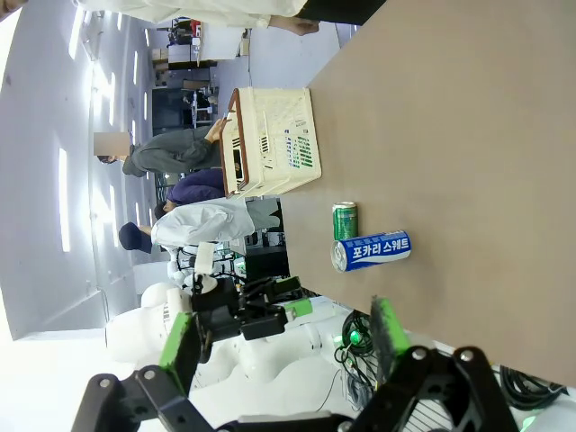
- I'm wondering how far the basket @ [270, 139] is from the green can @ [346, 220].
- Approximately 28.9 cm
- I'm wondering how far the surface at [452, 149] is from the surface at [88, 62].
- Approximately 466.6 cm
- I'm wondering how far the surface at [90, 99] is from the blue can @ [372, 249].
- Approximately 454.0 cm
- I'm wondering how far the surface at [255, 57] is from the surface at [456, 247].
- Approximately 457.8 cm
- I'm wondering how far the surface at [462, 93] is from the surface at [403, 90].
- Approximately 13.2 cm
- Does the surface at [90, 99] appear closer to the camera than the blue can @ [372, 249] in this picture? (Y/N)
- N
